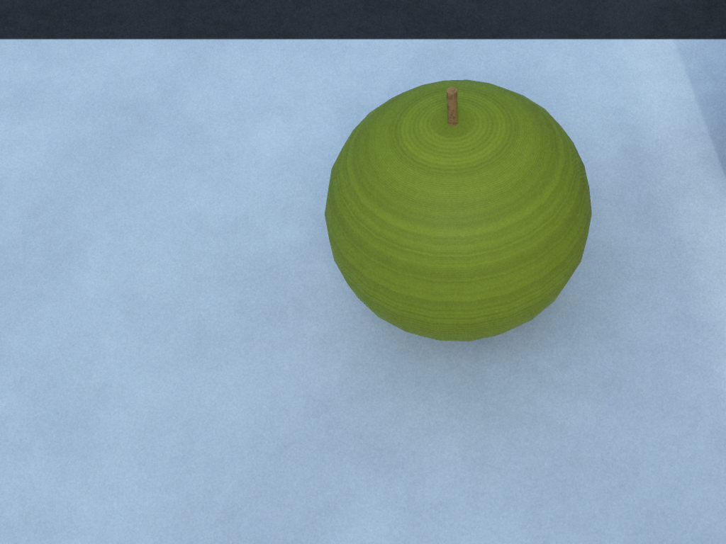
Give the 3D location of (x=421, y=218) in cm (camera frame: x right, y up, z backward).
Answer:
(1.4, 1.3, -18.9)

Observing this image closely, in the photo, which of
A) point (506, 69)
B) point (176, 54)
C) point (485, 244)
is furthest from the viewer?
point (176, 54)

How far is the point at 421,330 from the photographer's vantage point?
0.210 m

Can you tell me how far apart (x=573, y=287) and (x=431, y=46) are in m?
0.127

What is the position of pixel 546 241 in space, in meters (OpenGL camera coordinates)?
(0.045, 0.007, -0.193)

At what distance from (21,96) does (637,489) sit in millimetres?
277

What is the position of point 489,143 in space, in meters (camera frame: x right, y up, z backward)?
(0.030, 0.031, -0.192)

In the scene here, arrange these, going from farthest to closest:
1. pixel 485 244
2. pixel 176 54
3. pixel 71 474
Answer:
pixel 176 54 > pixel 71 474 > pixel 485 244

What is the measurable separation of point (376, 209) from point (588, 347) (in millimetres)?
80

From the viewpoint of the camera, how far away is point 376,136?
0.662ft

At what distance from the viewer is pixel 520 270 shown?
0.631ft

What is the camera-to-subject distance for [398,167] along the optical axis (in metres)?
0.193

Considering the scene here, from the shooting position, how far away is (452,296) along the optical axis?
7.67 inches

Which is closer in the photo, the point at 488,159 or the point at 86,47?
the point at 488,159

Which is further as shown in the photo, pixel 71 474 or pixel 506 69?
pixel 506 69

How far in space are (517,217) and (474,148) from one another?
0.020 metres

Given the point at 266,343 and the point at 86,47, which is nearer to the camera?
the point at 266,343

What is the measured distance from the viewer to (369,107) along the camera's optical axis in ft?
0.989

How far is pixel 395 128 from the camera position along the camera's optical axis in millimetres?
199

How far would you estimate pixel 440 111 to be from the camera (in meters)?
0.198

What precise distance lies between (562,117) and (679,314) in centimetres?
8.9

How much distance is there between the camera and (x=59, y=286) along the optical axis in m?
0.266

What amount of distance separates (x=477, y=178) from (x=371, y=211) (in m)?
0.027
